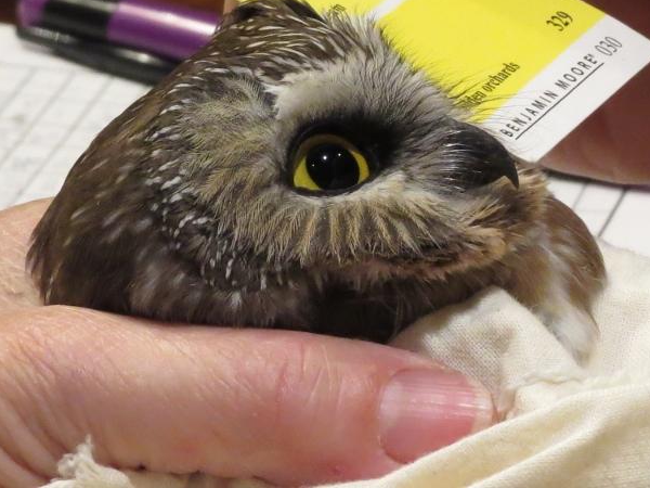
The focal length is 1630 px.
Query: How far back from the lens is the northern saw-whet owl @ 310,196? Tell me briefly.
Result: About 212 mm from the camera.
